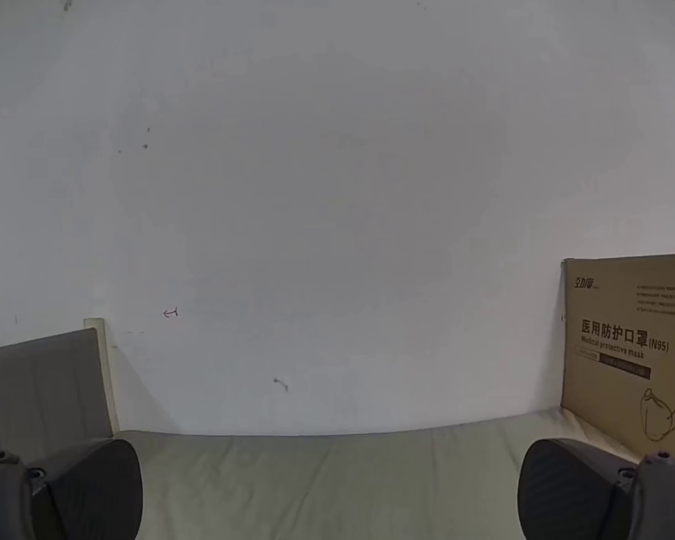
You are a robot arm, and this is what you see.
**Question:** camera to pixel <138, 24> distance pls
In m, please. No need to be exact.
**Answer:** Approximately 1.03 m.

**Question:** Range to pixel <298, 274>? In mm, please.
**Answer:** Approximately 1020 mm.

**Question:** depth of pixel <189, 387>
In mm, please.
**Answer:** Approximately 1007 mm.

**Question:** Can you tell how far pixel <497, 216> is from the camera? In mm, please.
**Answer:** Approximately 1033 mm.

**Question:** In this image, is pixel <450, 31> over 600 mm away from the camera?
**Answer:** Yes.

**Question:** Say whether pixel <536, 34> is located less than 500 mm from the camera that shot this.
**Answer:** No.

